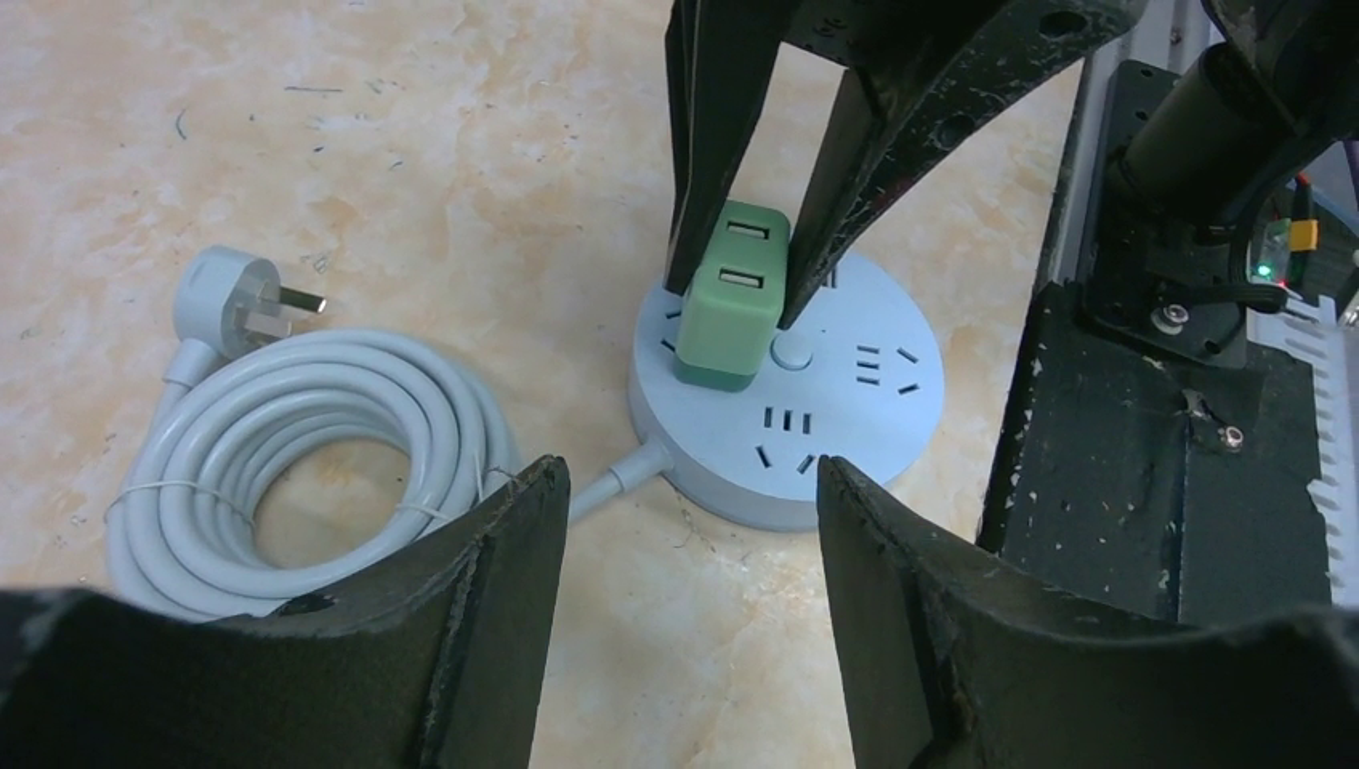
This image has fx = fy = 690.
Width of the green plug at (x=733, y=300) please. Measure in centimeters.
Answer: 2.6 centimeters
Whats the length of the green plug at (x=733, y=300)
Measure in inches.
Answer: 2.2 inches
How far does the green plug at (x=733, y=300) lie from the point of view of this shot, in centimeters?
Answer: 19.0 centimeters
